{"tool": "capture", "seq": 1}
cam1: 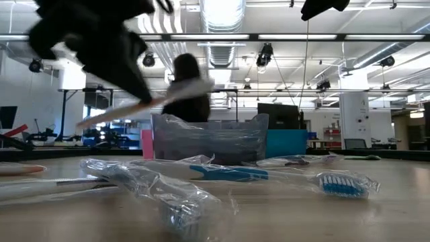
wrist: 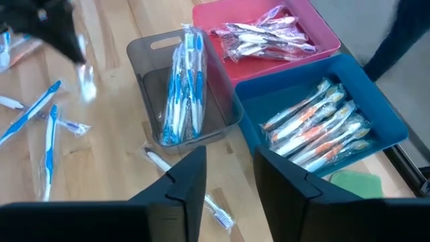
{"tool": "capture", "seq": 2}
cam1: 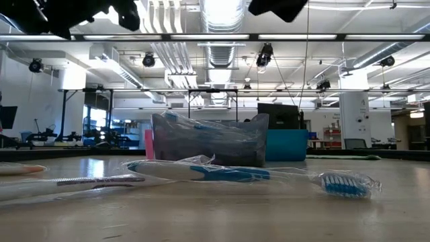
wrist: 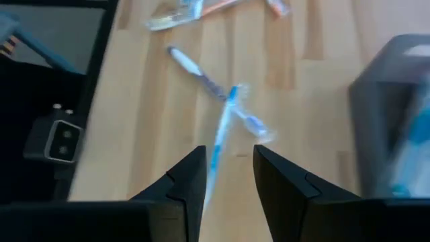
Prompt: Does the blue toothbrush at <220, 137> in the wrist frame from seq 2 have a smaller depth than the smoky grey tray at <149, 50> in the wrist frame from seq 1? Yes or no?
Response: yes

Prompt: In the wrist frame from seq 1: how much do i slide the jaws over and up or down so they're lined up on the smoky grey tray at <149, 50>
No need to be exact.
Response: 0.12 m to the left, 0.03 m up

